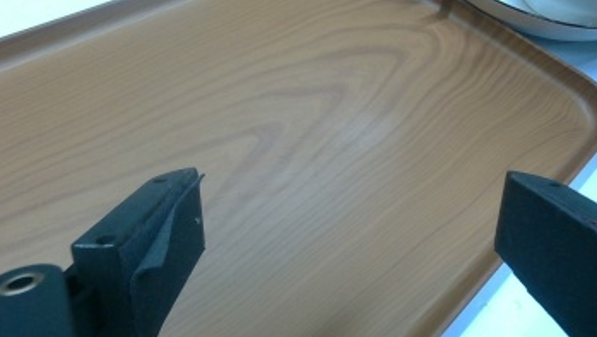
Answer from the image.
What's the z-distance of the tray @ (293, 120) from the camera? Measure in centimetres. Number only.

20.8

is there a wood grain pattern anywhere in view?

yes, there is

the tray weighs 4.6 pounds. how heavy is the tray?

4.6 pounds

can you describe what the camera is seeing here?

a brown wood-grain tray with a raised rim fills most of the view, with nothing sitting in the middle of it. two dark gripper fingers poke in from the lower left and the right. part of a white rounded dish with a dark rim shows in the top right corner, and there's a pale surface beyond the tray.

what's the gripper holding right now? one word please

nothing

